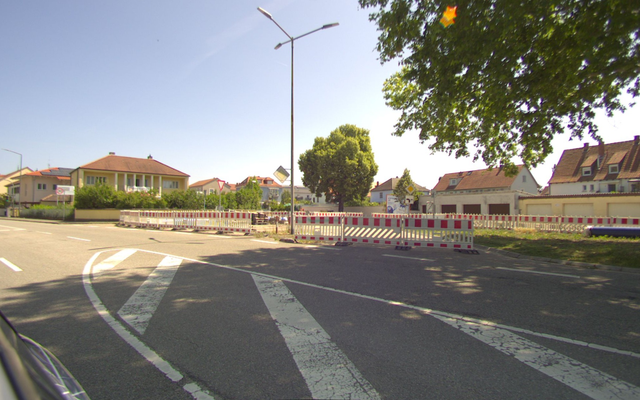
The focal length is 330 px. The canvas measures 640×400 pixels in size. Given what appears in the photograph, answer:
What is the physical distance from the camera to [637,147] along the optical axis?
44.9 m

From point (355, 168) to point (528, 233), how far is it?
82.7ft

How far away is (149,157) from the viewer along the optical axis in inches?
2230

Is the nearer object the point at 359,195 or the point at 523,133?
the point at 523,133

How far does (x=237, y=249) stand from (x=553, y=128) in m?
14.3

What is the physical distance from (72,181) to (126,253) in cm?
5310

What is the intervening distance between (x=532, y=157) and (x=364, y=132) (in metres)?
31.5

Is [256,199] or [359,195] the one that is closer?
[256,199]

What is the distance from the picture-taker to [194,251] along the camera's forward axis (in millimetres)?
10370

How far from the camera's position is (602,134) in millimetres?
12890

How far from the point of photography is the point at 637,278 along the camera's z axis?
21.6ft

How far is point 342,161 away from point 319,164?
3300 millimetres

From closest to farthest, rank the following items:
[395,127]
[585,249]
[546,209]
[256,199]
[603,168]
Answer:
[585,249] → [395,127] → [546,209] → [256,199] → [603,168]

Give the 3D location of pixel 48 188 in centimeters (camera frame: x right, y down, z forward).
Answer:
(-4615, -175, 5756)

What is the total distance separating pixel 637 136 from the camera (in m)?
45.2

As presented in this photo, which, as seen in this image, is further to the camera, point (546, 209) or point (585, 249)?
point (546, 209)

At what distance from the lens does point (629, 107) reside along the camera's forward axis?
12543 millimetres

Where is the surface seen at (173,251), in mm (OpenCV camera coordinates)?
(-4404, 1594, 10382)

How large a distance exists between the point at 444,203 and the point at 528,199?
968cm

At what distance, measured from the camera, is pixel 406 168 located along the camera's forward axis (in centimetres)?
3501

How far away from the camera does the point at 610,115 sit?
42.9ft

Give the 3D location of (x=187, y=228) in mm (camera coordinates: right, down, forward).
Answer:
(-7018, 1571, 18280)

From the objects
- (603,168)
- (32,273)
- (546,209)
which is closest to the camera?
(32,273)
